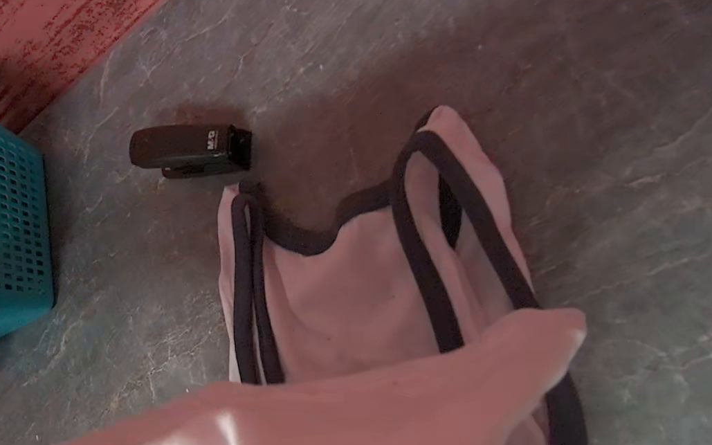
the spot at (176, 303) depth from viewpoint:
0.391 metres.
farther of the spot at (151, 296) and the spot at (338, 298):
The spot at (151, 296).
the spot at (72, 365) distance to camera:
0.448 metres.
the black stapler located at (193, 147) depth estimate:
0.353 metres.
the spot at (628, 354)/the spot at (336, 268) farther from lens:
The spot at (336, 268).
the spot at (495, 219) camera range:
0.279 metres.
